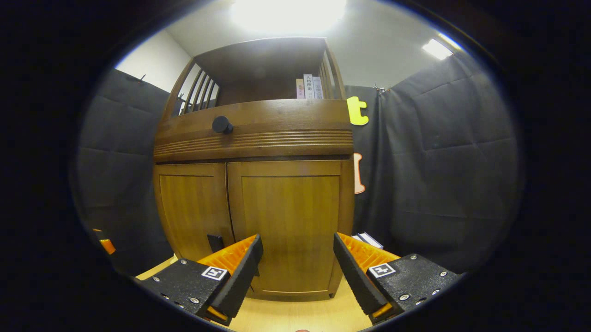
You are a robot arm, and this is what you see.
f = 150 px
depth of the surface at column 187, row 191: 292 mm.
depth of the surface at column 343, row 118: 280 mm.
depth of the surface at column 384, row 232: 812 mm.
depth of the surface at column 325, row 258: 296 mm.
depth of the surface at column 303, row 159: 290 mm.
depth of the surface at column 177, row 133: 286 mm.
